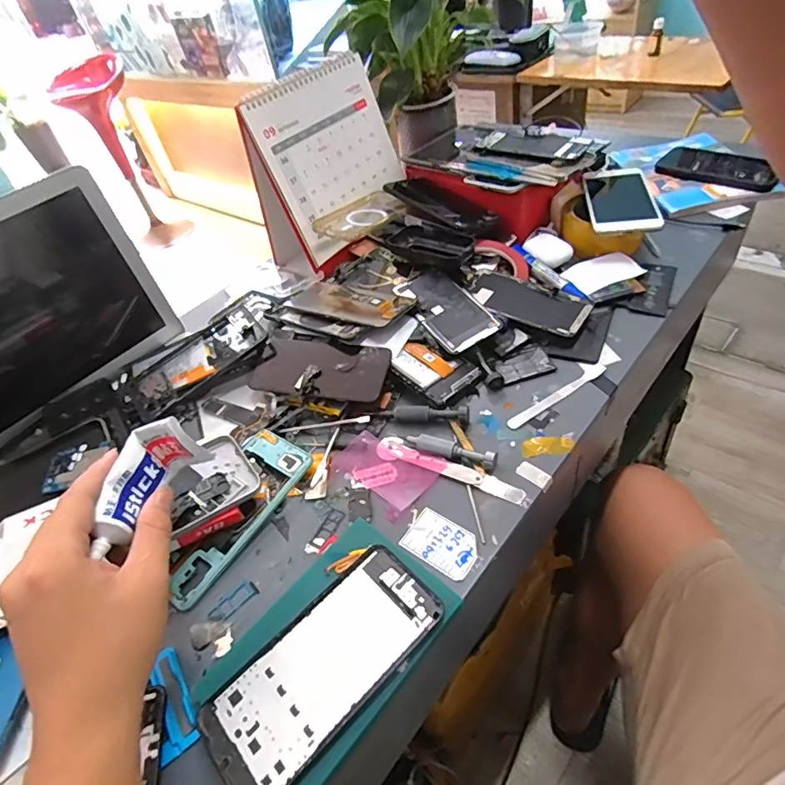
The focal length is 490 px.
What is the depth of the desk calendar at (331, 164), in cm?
67.0
